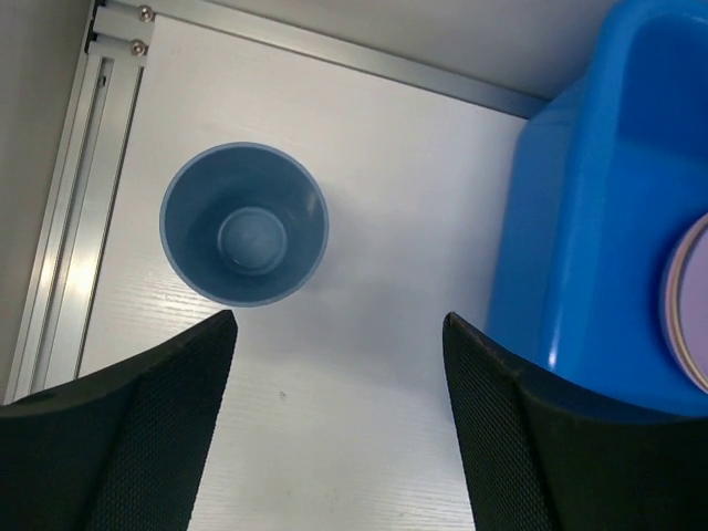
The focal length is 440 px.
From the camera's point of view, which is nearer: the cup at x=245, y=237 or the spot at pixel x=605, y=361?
The cup at x=245, y=237
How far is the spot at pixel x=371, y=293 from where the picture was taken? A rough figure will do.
About 371 mm
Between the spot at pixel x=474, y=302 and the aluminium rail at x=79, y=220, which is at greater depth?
The spot at pixel x=474, y=302
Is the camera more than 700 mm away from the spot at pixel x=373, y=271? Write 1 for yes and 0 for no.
0
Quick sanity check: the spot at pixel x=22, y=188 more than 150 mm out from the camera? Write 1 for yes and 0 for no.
1
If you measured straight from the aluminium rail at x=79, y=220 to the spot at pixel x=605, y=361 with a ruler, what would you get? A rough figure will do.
About 478 mm
